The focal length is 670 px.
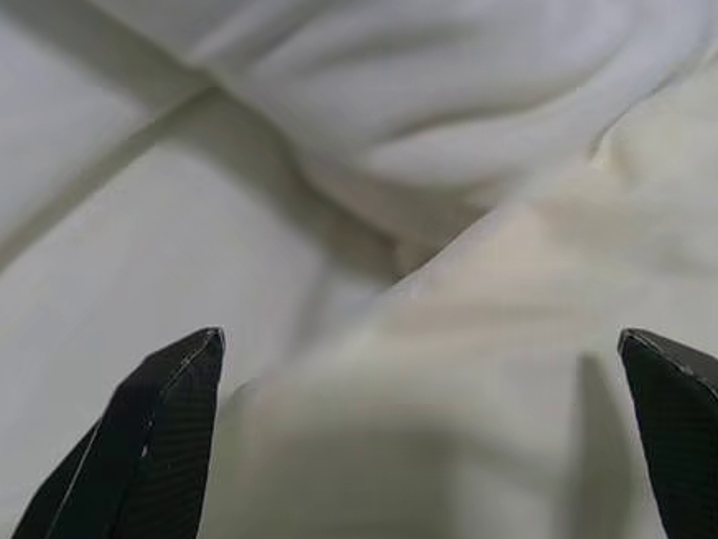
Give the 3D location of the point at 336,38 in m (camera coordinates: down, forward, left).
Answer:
(-0.052, 0.151, 0.005)

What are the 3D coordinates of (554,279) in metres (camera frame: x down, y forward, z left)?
(0.002, 0.141, -0.041)

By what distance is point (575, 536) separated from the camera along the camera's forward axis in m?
0.121

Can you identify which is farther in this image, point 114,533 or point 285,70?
point 285,70

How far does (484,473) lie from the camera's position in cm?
12.4

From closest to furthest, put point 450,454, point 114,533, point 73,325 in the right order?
1. point 114,533
2. point 450,454
3. point 73,325

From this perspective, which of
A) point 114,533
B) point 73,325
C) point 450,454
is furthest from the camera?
point 73,325

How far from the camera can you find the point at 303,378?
5.26 inches

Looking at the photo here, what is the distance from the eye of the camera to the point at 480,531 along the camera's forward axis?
12.2 cm

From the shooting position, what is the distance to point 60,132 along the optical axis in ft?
0.680

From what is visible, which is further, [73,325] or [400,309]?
[73,325]

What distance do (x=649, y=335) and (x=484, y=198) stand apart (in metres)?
0.068

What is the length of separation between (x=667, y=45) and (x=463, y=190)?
7.2 cm

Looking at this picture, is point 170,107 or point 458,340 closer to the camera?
point 458,340

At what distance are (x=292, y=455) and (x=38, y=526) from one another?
61 millimetres

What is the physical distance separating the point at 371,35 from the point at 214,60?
0.045 m

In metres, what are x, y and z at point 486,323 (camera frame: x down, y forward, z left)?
(0.011, 0.136, -0.026)

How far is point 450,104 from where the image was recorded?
15.7 cm

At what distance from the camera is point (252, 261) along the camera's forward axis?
215mm

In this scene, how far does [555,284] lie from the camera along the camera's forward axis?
14.0 centimetres

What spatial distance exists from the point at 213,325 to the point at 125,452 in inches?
5.11

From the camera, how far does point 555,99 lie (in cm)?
16.1

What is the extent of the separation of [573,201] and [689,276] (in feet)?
0.098
